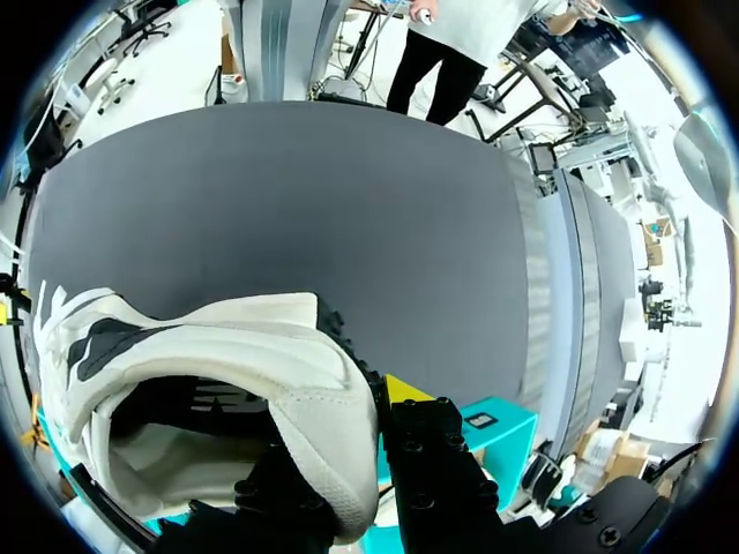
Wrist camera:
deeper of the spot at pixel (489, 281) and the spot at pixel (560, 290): spot at pixel (560, 290)
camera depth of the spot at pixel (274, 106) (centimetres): 37.7
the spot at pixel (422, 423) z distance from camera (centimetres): 7.8
